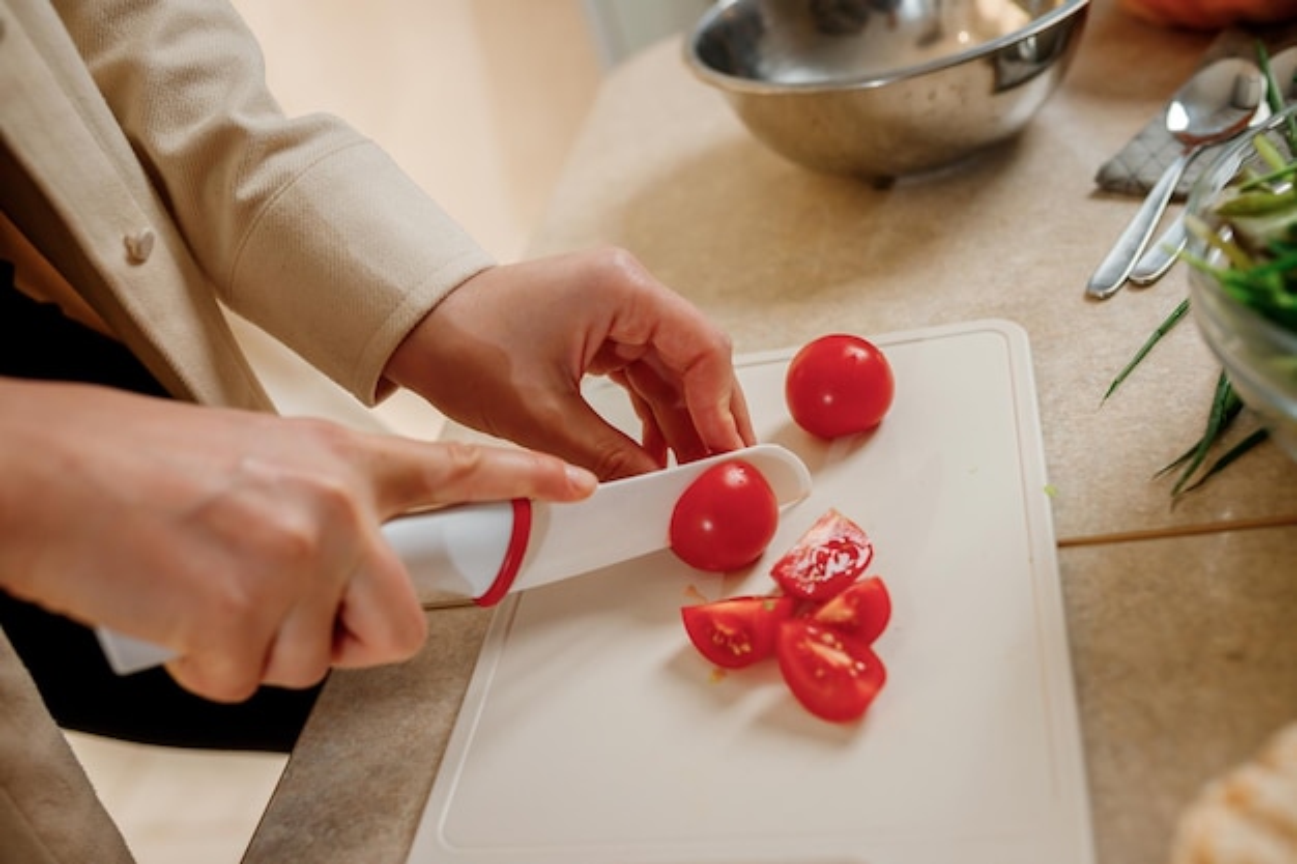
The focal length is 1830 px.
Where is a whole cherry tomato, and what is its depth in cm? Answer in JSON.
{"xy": [724, 519], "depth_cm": 65.1}
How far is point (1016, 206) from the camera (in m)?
0.822
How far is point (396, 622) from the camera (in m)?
0.573
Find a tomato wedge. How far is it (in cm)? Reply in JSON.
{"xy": [827, 670], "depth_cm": 60.0}
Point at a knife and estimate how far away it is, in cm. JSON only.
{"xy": [533, 537], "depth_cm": 64.8}
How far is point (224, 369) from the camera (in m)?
0.741
